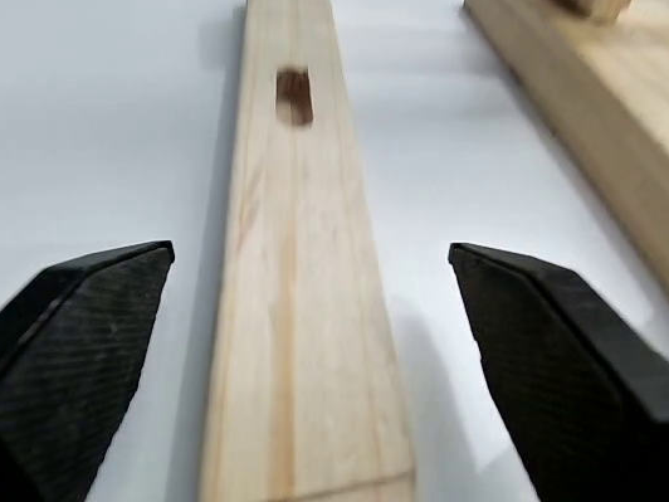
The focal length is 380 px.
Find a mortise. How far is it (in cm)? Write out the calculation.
Position in the image: (293, 93)
Opposite edges: (276, 97), (311, 97)
Size in the image = 311 - 276 = 35 px
True size ≈ 1.2 cm
Distance from the camera = focal length · true size / size in the image = 380 · 1.2 / 35 = 13.0 cm
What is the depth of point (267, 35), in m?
0.145
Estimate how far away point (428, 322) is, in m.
0.099
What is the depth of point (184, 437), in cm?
8.3
